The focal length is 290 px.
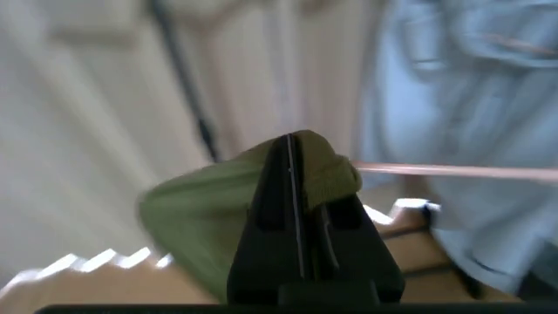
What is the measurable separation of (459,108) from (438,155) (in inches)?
6.01

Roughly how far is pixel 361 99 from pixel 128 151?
682 mm

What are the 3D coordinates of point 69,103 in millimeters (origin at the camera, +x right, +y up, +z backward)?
(-502, 137, -696)

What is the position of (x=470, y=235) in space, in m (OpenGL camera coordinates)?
(0.586, -0.229, -0.836)

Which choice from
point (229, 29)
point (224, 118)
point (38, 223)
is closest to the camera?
point (229, 29)

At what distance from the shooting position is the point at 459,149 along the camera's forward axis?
0.67 meters

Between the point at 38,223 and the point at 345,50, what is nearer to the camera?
the point at 345,50

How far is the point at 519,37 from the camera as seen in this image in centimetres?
47.3

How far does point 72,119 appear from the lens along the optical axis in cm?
73.3

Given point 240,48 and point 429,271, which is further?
point 429,271

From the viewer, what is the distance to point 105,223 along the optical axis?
1107 millimetres

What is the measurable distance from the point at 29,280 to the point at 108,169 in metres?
0.98

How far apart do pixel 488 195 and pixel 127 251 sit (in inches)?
54.77

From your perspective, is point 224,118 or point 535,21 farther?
point 224,118

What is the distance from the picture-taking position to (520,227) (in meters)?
0.70

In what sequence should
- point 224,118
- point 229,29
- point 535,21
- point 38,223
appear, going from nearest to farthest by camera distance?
1. point 535,21
2. point 229,29
3. point 224,118
4. point 38,223

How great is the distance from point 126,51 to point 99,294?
118.2cm

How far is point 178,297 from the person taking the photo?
1.23 m

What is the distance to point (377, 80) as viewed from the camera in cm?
67.6

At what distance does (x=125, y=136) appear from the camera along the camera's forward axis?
0.79 meters

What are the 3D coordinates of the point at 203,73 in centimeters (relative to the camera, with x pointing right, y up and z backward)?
(-16.7, 20.4, -67.9)

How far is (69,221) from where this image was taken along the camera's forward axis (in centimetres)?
106.4

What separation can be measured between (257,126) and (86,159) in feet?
1.69
